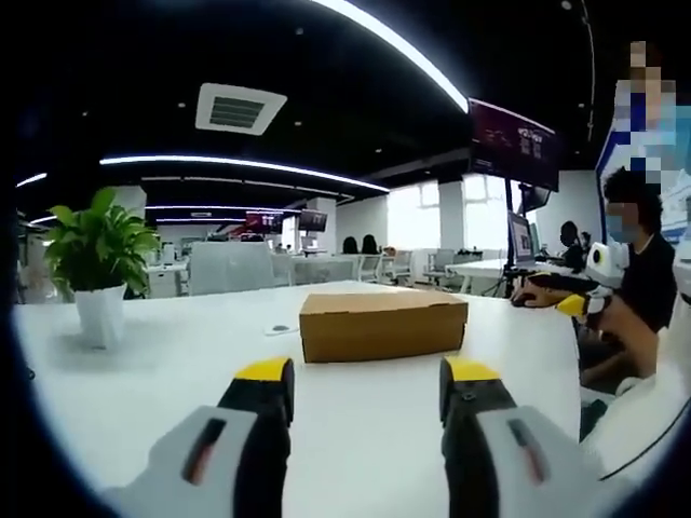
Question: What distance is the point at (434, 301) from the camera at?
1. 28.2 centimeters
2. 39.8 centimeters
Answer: 2. 39.8 centimeters

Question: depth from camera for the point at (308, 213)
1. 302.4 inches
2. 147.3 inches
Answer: 2. 147.3 inches

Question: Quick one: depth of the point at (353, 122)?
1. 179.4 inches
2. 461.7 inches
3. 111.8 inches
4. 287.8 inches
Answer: 3. 111.8 inches

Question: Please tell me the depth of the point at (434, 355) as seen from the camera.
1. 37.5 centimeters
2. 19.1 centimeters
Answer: 1. 37.5 centimeters

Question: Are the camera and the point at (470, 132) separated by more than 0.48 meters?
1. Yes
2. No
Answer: 1. Yes

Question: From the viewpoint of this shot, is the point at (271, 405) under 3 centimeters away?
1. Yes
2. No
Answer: 2. No

